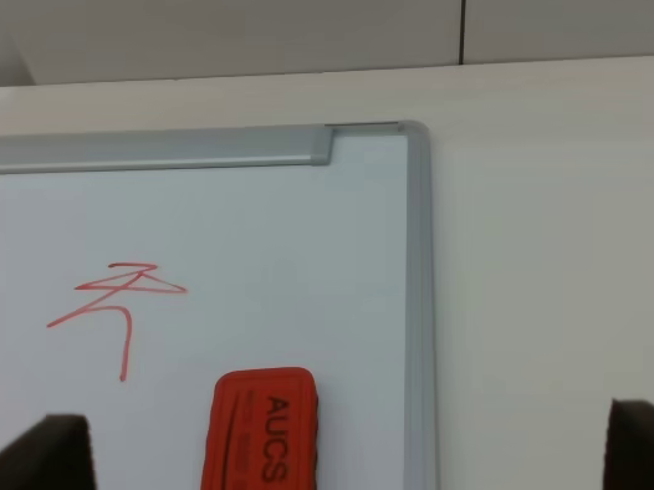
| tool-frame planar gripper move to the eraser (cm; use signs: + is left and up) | [+3.2, -17.7] |
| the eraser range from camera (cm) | 39.1 |
